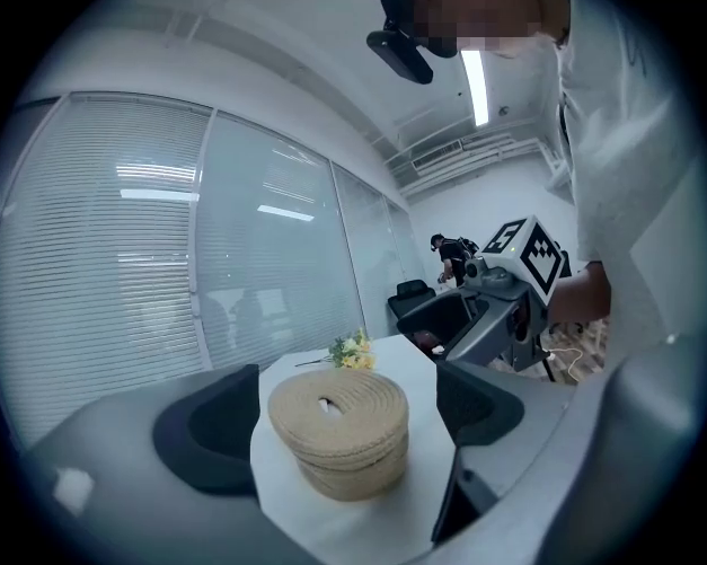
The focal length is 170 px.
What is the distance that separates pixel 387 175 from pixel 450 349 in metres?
3.381

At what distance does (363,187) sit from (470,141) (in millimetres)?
2271

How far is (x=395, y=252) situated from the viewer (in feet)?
7.304

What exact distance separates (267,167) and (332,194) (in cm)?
60.7

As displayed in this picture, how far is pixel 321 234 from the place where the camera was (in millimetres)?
1211

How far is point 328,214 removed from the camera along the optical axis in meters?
1.313

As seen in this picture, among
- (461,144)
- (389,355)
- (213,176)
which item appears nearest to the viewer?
(389,355)

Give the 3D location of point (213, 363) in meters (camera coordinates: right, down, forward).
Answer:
(-0.572, 0.334, 0.542)

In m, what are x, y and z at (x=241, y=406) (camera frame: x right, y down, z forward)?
(-0.064, 0.072, 0.075)

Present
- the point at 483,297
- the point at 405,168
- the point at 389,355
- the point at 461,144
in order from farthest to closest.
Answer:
the point at 405,168 → the point at 461,144 → the point at 389,355 → the point at 483,297

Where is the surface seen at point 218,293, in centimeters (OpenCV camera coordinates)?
(-58.7, 4.9, 62.5)

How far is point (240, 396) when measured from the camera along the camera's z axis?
0.246 feet

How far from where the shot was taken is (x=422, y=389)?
0.327 metres

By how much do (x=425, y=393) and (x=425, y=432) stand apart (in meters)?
0.112

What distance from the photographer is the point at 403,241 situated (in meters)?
2.577

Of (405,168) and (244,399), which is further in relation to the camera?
(405,168)

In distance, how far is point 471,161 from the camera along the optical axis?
2161 mm

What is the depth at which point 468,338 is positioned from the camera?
0.102 m

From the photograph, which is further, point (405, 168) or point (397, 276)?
point (405, 168)

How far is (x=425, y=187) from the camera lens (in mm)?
2828

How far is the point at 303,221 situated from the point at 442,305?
108.4cm

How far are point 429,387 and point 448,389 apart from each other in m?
0.310

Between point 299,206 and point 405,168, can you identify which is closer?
point 299,206
